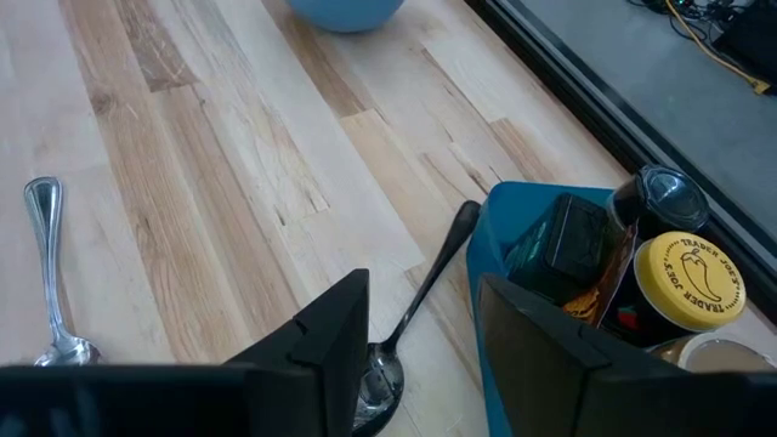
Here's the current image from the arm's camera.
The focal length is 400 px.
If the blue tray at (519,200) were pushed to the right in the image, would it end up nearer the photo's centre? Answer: No.
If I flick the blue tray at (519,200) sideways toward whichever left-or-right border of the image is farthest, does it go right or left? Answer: Left.
